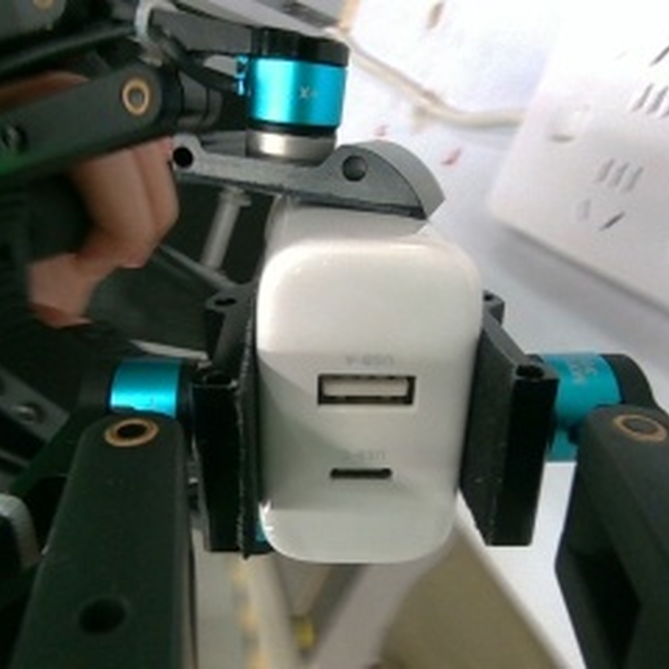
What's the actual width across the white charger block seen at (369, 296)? 0.031 meters.
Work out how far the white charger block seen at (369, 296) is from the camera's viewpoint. 0.087 meters.
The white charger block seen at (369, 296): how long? 0.056 meters.
